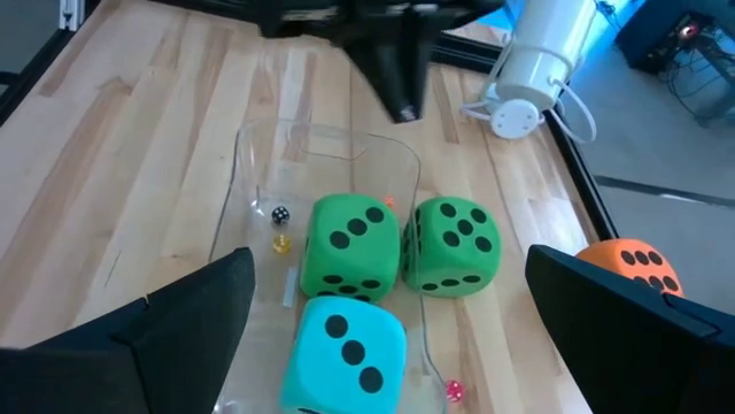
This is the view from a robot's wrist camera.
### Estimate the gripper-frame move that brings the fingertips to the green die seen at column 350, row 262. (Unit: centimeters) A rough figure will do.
Go 2 cm left, 9 cm down and 17 cm forward.

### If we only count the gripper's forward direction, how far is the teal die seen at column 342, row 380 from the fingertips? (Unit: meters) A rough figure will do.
I'd say 0.10 m.

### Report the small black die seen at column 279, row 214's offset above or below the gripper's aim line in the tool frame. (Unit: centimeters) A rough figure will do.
It's 9 cm down in the gripper's frame.

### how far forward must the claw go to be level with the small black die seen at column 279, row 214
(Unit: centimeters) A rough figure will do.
Estimated 27 cm.

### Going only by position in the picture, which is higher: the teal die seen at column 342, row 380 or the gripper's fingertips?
In the picture, the gripper's fingertips appear higher than the teal die seen at column 342, row 380.

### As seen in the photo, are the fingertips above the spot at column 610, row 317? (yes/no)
Yes.

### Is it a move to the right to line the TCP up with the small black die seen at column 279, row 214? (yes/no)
no

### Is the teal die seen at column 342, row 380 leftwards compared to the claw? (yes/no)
yes

